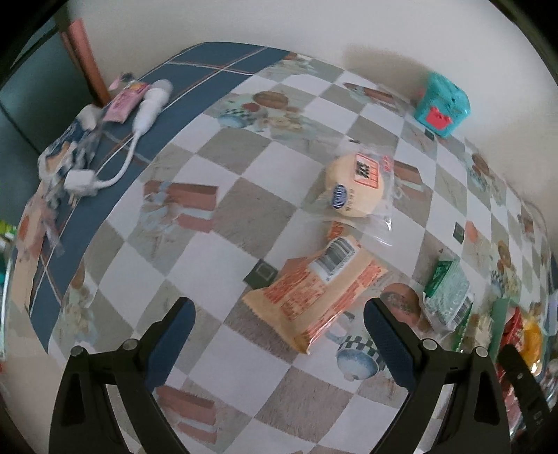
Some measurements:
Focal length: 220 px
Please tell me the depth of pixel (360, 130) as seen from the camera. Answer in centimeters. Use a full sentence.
Pixel (360, 130) is at a depth of 24.2 cm.
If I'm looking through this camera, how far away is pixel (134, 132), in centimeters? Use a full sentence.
Seen from the camera, pixel (134, 132) lies at a depth of 21.8 cm.
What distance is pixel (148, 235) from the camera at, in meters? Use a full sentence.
The distance between the lens and pixel (148, 235) is 0.186 m.
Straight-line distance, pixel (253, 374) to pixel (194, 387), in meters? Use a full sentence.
The distance of pixel (253, 374) from pixel (194, 387) is about 0.055 m.
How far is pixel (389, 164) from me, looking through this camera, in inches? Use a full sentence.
The range from the camera to pixel (389, 164) is 6.9 in.
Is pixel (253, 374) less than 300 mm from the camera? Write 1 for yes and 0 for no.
1
